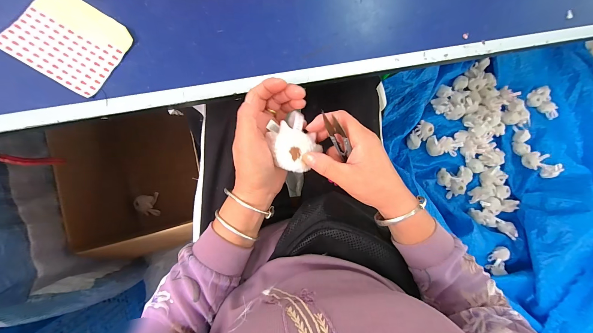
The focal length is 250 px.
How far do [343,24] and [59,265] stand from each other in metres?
0.671

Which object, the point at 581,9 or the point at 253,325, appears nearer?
the point at 253,325

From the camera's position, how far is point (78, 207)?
1.835 ft

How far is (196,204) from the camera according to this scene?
424 millimetres

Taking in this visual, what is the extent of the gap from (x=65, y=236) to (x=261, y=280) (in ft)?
1.527

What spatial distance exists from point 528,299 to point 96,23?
137.8cm

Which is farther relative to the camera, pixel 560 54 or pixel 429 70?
pixel 560 54

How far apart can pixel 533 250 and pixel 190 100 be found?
1.129 m

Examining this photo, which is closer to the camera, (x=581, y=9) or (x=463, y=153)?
(x=581, y=9)

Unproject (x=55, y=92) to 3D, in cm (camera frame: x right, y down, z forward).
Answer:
(-28.3, -8.7, 29.5)

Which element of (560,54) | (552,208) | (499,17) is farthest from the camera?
(560,54)

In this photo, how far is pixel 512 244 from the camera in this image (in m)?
0.913

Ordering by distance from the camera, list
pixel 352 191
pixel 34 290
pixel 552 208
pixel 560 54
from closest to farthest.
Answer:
1. pixel 352 191
2. pixel 34 290
3. pixel 552 208
4. pixel 560 54

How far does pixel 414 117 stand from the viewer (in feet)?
2.911

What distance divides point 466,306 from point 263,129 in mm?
331

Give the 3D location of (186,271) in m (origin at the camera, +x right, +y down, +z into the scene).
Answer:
(-0.129, 0.123, 0.295)

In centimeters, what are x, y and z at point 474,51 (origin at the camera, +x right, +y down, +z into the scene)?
(26.9, -17.5, 37.8)

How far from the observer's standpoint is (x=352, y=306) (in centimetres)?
23.9

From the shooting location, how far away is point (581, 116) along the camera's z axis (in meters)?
0.984

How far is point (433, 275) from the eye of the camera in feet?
1.017

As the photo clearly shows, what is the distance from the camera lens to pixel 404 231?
12.11 inches

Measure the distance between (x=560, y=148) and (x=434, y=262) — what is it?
3.515 ft

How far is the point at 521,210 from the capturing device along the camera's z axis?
0.875m
